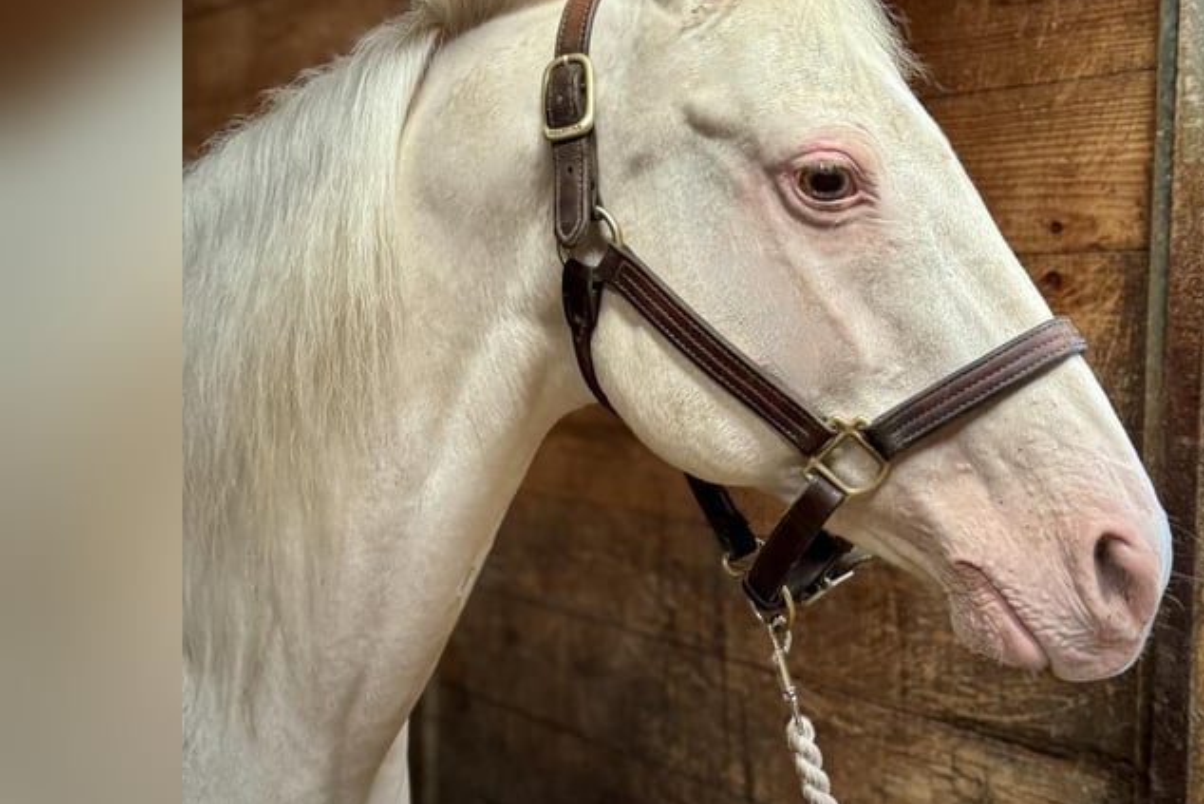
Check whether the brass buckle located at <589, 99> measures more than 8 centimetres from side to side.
no
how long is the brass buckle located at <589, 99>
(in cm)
6.0 centimetres or so.
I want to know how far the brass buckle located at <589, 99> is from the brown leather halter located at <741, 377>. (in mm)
Roughly 213 millimetres in a straight line.
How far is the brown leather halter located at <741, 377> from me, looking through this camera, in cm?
88.6 centimetres.
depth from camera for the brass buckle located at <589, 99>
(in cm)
Estimated at 90.7 centimetres.
